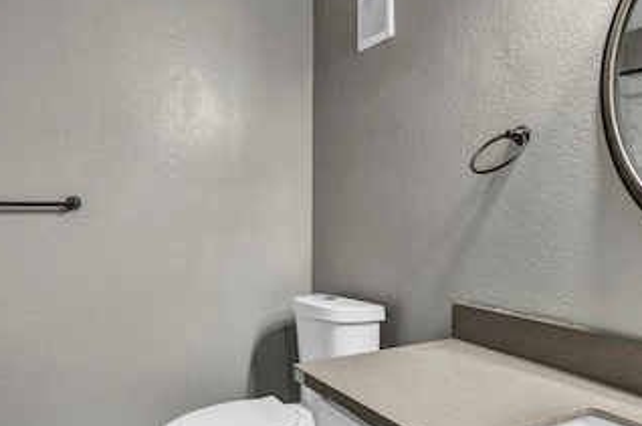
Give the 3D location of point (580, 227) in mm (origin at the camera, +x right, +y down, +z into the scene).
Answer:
(637, 36, 1328)

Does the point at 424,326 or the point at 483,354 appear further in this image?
the point at 424,326

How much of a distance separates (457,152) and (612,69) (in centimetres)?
53

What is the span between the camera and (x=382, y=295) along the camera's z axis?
202 cm

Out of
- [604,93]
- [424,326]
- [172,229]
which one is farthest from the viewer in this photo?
[172,229]

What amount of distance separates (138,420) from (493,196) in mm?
1585

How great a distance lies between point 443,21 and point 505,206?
2.15 ft

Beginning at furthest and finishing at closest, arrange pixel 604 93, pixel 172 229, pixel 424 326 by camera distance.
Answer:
pixel 172 229 > pixel 424 326 > pixel 604 93

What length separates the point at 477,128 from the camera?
1.62 m

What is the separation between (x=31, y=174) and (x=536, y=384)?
5.75 ft

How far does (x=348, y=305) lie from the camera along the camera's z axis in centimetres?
197

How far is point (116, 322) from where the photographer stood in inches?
80.6

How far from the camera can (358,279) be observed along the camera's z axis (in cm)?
216

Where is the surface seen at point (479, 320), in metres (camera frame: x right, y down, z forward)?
(0.46, 0.31, 1.57)

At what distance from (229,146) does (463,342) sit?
125cm

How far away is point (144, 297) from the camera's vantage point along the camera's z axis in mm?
2103

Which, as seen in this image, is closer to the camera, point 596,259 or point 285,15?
point 596,259

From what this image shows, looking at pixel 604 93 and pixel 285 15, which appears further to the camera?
pixel 285 15

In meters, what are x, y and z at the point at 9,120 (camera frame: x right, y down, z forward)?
(-1.09, -0.32, 1.87)

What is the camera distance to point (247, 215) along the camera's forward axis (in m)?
2.32

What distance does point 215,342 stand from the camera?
224 centimetres

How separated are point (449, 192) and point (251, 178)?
94cm

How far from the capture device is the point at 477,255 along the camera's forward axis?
5.28 feet
